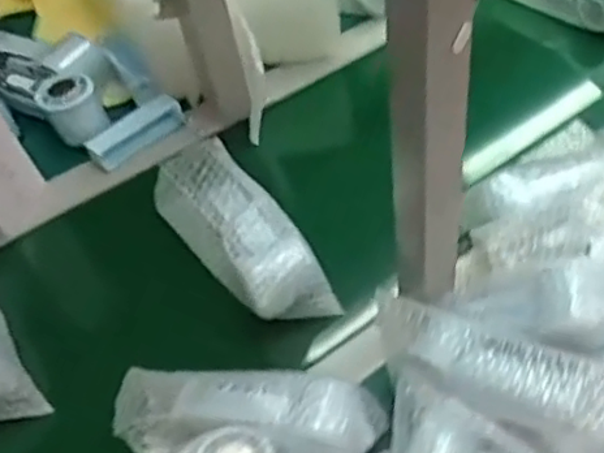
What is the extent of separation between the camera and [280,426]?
575mm

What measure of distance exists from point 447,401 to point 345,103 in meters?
0.478

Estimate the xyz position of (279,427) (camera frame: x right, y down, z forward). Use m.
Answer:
(-0.016, 0.154, 0.575)

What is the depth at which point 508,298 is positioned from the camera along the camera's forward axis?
1.981ft

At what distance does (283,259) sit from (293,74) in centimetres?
31.5

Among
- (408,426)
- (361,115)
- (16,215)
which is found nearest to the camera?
(408,426)

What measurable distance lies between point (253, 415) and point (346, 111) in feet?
1.520

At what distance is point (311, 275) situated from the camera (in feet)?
2.232

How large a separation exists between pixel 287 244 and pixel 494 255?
0.186 m

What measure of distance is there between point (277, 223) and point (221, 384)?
0.162 meters

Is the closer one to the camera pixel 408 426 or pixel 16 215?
pixel 408 426

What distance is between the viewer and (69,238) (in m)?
0.919

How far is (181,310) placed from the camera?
0.972 metres

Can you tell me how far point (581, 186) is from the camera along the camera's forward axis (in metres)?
0.691

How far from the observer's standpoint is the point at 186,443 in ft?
1.937

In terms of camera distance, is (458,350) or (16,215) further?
(16,215)

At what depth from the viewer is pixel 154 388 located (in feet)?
2.008

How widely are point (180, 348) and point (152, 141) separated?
0.279 meters

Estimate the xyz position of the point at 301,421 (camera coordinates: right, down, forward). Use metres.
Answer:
(0.000, 0.149, 0.571)

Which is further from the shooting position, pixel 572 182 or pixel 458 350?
pixel 572 182

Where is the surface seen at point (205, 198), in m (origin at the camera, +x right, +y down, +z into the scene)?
(-0.087, -0.025, 0.741)

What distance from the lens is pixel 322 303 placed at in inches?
27.41

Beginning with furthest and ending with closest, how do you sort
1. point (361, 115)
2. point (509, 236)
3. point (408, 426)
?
1. point (361, 115)
2. point (509, 236)
3. point (408, 426)
